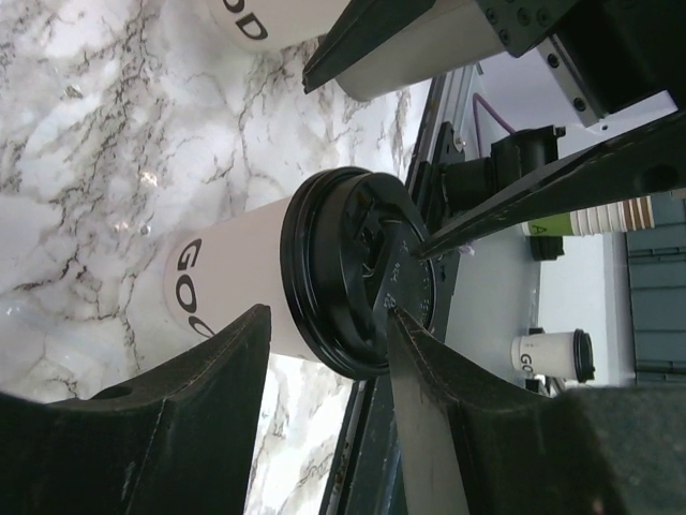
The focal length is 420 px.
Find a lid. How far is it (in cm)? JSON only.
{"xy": [354, 224], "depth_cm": 15.8}
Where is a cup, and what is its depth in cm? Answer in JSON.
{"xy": [558, 354], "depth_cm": 68.8}
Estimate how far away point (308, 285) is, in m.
0.149
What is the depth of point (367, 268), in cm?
16.3
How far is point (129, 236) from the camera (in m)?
0.211
